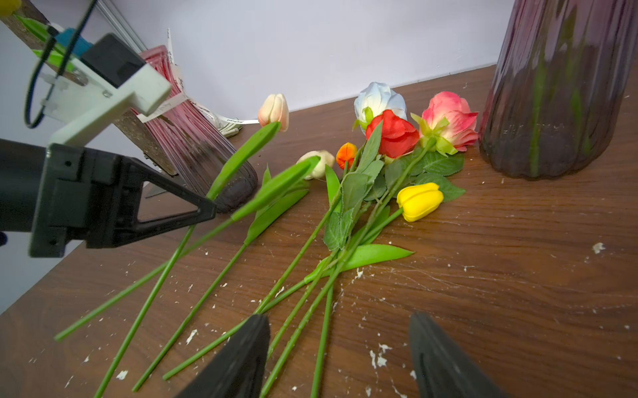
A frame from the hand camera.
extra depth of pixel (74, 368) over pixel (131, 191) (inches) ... 4.2
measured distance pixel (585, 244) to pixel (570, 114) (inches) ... 3.9
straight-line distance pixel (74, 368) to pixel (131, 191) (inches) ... 11.2
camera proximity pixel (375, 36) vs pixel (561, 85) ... pixel (561, 85)
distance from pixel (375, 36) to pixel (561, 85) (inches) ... 14.9
